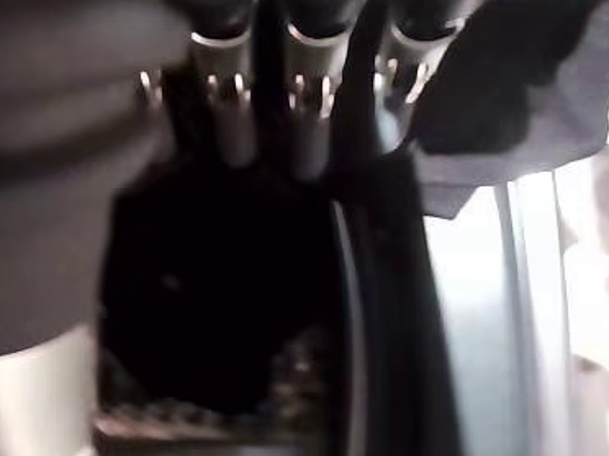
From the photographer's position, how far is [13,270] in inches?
2.42

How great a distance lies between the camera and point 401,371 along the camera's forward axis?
0.15 metres

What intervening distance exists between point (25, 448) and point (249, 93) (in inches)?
3.83

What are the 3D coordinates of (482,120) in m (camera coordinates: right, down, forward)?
(0.048, -0.029, 0.155)

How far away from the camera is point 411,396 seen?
0.15m

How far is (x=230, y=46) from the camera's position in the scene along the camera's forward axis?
0.371ft

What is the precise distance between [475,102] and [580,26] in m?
0.03

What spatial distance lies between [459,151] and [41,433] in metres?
0.13

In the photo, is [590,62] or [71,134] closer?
[71,134]

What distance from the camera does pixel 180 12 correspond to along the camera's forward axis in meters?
0.07

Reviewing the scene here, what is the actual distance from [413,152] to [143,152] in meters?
0.10

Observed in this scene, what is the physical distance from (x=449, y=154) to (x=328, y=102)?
43 millimetres

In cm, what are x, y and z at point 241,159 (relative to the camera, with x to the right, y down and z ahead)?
(-1.9, -2.0, 15.2)

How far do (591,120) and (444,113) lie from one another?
3.9 cm

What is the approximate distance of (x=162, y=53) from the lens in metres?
0.06

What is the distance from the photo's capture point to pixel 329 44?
0.373 feet

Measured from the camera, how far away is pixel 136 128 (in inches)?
2.61

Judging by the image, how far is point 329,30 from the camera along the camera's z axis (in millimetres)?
111

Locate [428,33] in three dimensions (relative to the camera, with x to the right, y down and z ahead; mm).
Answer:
(23, -37, 109)
